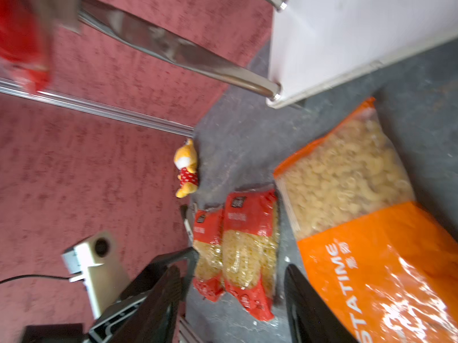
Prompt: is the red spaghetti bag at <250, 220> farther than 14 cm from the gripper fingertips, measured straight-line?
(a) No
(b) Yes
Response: b

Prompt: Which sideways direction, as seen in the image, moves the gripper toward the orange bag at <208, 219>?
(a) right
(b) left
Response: b

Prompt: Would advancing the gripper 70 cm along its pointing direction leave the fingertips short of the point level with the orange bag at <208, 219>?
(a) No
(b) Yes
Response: a

